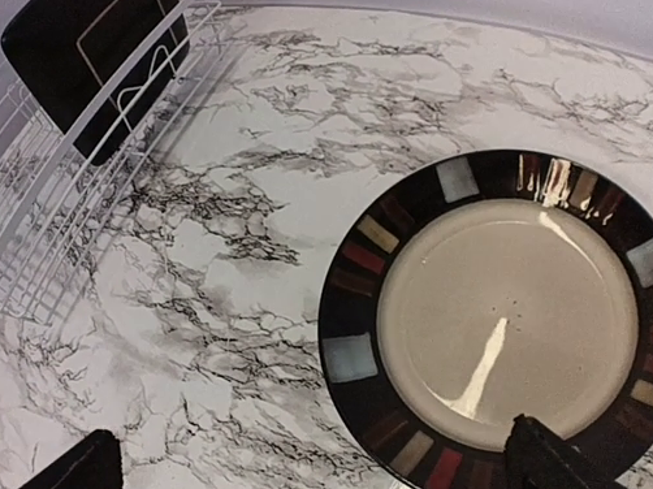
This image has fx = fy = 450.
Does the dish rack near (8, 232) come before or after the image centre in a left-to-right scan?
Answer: Before
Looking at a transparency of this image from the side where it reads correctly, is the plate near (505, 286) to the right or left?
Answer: Right
